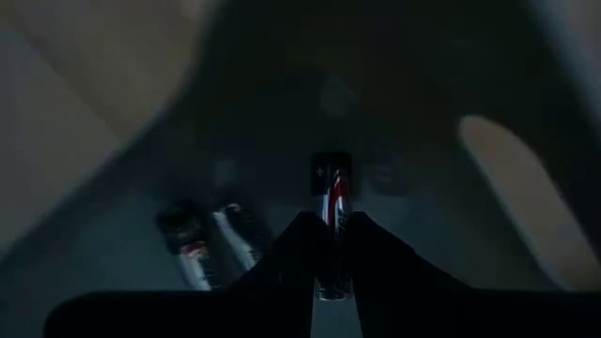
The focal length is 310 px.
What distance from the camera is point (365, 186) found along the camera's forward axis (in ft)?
0.386

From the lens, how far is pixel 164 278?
0.408 ft

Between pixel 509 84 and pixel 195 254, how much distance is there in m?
0.129

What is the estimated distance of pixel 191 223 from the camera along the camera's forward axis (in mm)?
111

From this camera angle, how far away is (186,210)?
0.371 feet

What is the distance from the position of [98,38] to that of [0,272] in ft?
0.332

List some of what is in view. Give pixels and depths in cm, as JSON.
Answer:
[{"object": "red-and-black battery", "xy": [331, 188], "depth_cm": 10.3}]

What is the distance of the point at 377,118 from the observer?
0.362ft

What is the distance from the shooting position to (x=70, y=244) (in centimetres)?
11.8

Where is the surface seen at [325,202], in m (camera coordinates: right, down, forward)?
(0.008, 0.010, 0.102)

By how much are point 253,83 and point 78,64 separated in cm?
5.8

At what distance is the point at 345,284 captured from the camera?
9.3cm

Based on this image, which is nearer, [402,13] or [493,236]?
[402,13]

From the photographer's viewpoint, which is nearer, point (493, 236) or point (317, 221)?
point (317, 221)

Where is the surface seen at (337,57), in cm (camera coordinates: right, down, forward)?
(1.2, -3.9, 10.4)

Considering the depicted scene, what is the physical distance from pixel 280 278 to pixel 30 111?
0.352 ft

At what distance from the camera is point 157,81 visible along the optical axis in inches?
4.05
